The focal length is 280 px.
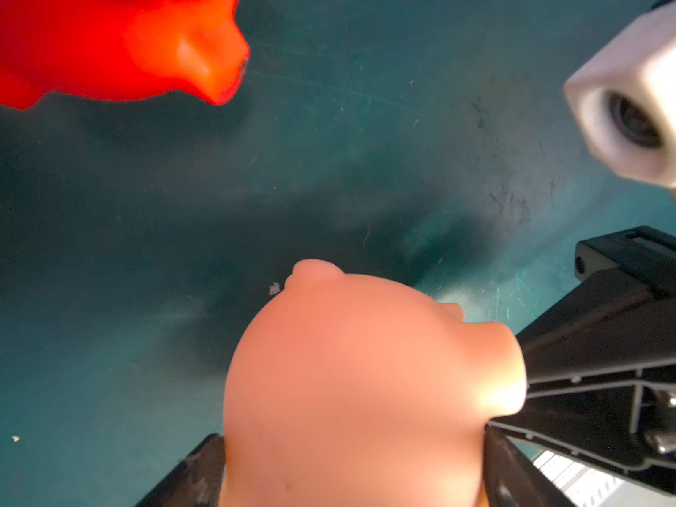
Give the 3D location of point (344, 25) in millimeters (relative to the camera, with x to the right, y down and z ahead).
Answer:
(3, -99, 134)

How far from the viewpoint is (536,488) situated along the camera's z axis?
0.203 feet

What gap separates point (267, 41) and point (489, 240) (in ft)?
0.529

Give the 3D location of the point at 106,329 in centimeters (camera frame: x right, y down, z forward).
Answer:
(-10.6, 3.3, 13.5)

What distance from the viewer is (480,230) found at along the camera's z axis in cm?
17.7

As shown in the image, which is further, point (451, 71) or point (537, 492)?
point (451, 71)

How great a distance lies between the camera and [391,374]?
0.080 m

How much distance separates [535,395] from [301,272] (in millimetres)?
103

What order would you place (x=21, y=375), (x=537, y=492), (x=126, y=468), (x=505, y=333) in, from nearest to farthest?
(x=537, y=492) → (x=505, y=333) → (x=21, y=375) → (x=126, y=468)

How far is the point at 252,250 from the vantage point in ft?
0.473

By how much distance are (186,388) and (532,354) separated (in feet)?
0.545

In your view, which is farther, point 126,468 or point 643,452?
point 126,468

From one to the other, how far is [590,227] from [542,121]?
0.296ft

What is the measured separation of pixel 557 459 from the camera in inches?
10.01

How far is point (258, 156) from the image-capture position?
13.6cm

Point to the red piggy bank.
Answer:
[81, 47]

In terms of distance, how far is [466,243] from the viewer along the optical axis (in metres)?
0.176

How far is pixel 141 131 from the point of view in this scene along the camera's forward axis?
123 mm
